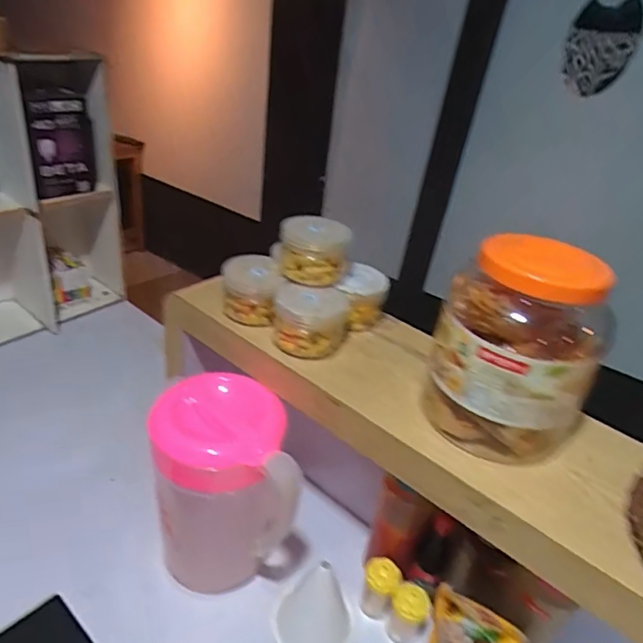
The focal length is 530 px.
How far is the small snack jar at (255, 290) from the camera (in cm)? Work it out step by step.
Edges: (252, 254), (252, 326)
Real span ≈ 9.6 cm
Apparent span = 326 - 254 = 72 px
Distance = focal length * real span / apparent span = 530 * 9.6 / 72 = 70.7 cm
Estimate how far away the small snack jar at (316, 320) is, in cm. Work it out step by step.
Edges: (310, 286), (310, 359)
Real span ≈ 9.0 cm
Apparent span = 359 - 286 = 73 px
Distance = focal length * real span / apparent span = 530 * 9.0 / 73 = 65.3 cm
